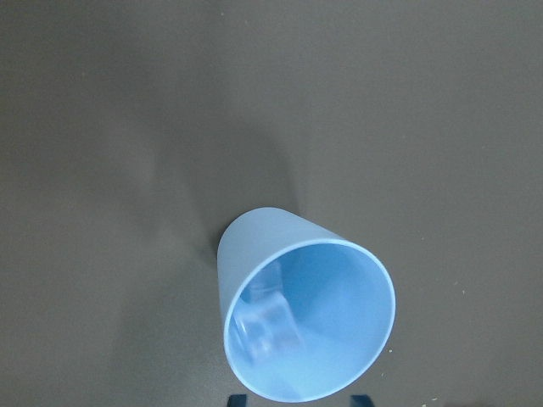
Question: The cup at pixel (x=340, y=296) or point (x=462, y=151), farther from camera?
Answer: point (x=462, y=151)

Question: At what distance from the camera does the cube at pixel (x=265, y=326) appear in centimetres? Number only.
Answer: 21.8

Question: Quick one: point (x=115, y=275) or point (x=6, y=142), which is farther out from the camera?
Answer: point (x=115, y=275)

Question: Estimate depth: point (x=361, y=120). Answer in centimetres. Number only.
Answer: 23.6

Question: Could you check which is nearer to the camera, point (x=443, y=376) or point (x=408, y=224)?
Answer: point (x=408, y=224)

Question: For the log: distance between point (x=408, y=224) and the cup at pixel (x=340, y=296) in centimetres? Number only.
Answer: 8.9

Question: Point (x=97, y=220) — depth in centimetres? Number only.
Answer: 20.9

